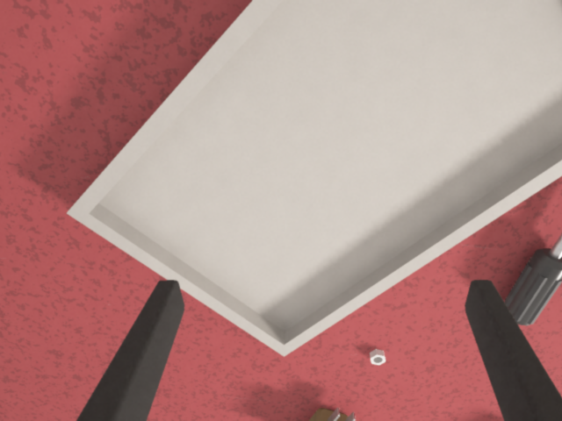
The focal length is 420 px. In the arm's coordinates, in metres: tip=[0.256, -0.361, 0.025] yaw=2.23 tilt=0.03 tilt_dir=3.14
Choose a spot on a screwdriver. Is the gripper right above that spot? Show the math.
Screwdriver: pixel (552, 260)
Spot straight below the gripper: (319, 155)
Gap right in the image ≈ 0.126 m
Gap up in the image ≈ -0.058 m
Image right, in the arm's axes = (cos(yaw), sin(yaw)) = (cos(2.23), sin(2.23)) = (-0.612, 0.790)
Image up, in the arm's axes = (-sin(yaw), cos(yaw)) = (-0.790, -0.612)
Move = gap right * image right + gap up * image up = 0.126 * (-0.612, 0.790) + (-0.058) * (-0.790, -0.612) = (-0.031, 0.135) m
Target = tip + move = (0.256, -0.361) + (-0.031, 0.135) = (0.225, -0.226) m
Distance to move = sqrt((-0.031)^2 + 0.135^2) = 0.139 m
Lined up (within 0.02 m)? 0.139 >= 0.02, so no
